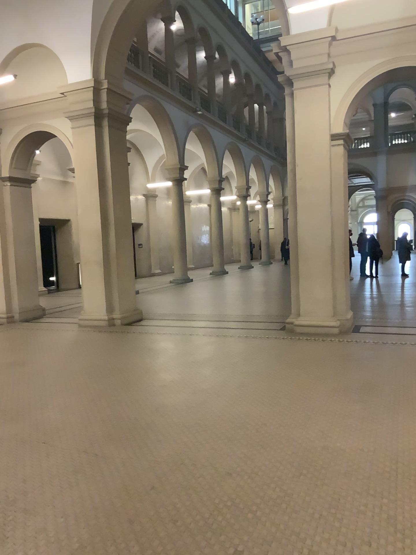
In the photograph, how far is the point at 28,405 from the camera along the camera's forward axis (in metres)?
4.52

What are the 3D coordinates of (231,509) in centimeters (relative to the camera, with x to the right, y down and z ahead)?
(14, 138, 267)

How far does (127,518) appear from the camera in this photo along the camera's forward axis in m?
2.62

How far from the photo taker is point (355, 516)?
8.43 feet

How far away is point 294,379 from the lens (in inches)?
196

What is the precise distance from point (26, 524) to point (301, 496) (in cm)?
160

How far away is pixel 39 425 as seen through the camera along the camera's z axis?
4043mm

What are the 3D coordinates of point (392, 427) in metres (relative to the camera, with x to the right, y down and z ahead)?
(1.48, 1.25, 3.69)

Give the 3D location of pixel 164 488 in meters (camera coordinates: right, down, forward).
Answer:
(-0.27, 1.38, 2.93)

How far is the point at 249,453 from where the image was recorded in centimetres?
335

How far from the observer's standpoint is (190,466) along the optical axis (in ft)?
10.5

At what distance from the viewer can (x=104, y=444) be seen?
3.60 metres

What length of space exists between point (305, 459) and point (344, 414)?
0.93m

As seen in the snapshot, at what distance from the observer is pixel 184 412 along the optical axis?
4.20m
